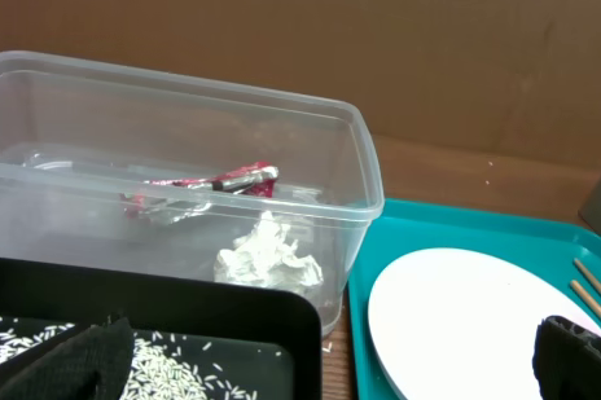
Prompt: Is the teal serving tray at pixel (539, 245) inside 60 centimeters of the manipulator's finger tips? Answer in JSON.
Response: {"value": true}

